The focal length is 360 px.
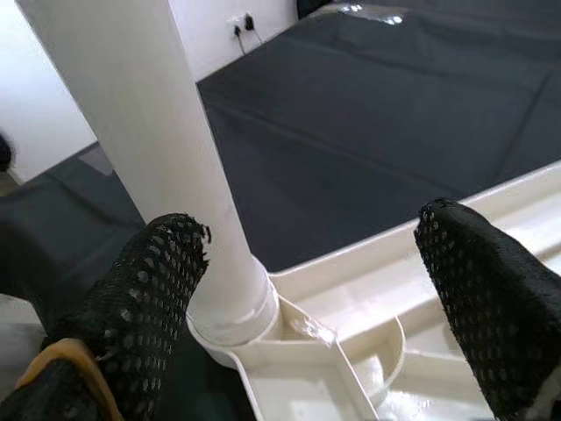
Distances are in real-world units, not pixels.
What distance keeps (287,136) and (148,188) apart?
25.1 cm

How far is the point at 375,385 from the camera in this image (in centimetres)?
18.7

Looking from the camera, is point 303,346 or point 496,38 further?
point 496,38

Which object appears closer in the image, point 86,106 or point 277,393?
point 86,106

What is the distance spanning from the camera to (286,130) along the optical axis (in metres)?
0.37

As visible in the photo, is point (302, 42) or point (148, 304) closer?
point (148, 304)

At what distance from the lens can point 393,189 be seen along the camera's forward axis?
0.30 meters

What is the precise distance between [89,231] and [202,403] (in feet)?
0.59

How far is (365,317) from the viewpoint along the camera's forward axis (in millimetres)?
215

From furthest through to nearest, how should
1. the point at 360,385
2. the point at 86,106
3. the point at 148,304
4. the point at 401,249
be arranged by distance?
the point at 401,249, the point at 360,385, the point at 86,106, the point at 148,304

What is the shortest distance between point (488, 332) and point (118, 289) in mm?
70

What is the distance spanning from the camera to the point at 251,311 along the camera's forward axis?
0.609 feet

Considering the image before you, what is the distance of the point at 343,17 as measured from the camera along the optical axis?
541 mm

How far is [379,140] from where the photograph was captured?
0.34 m

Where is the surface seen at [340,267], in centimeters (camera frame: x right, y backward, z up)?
(3.8, -22.5, -3.9)

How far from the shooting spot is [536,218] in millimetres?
243

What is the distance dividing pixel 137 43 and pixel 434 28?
505 millimetres

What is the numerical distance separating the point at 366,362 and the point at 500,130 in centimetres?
26.7

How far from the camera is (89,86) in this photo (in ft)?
0.34

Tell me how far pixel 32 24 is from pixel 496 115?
1.259 ft

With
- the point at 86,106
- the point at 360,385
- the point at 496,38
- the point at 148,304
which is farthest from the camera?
the point at 496,38

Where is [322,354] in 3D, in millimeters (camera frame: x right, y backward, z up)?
(22, -189, -80)

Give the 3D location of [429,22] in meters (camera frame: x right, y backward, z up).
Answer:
(0.212, -0.503, 0.258)
